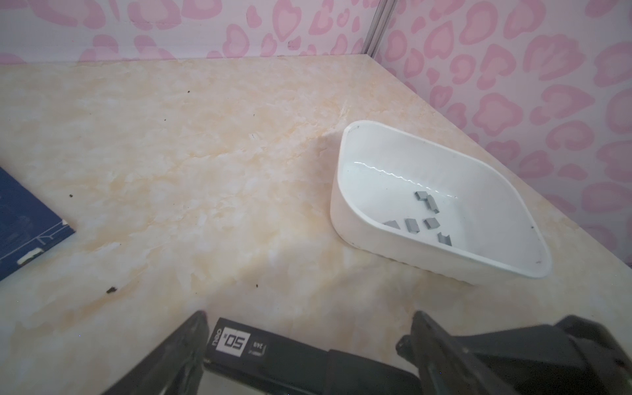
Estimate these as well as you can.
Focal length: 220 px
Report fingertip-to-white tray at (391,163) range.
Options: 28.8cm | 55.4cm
28.8cm
